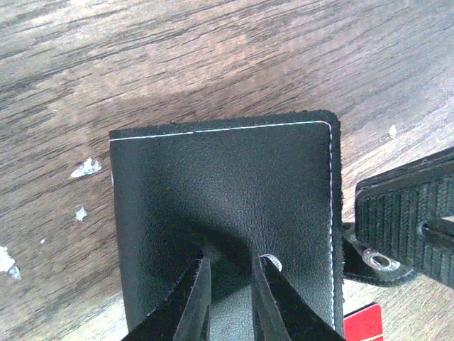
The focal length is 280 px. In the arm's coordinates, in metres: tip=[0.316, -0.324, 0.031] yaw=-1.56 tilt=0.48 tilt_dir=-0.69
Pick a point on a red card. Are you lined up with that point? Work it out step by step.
Red card: at (363, 326)
Going straight down, the gripper lands at: (231, 274)
Offset right in the image ≈ 0.081 m
Offset up in the image ≈ -0.051 m
Image right, in the arm's axes = (cos(yaw), sin(yaw)) = (cos(-1.56), sin(-1.56)) = (0.011, -1.000)
Image up, in the arm's axes = (-sin(yaw), cos(yaw)) = (1.000, 0.011)
Move = offset right * image right + offset up * image up = 0.081 * (0.011, -1.000) + (-0.051) * (1.000, 0.011) = (-0.050, -0.082) m
New position = tip + move = (0.316, -0.324) + (-0.050, -0.082) = (0.266, -0.406) m
Length of the move = sqrt((-0.050)^2 + (-0.082)^2) = 0.096 m
Lined up (within 0.02 m)? 0.096 >= 0.02, so no
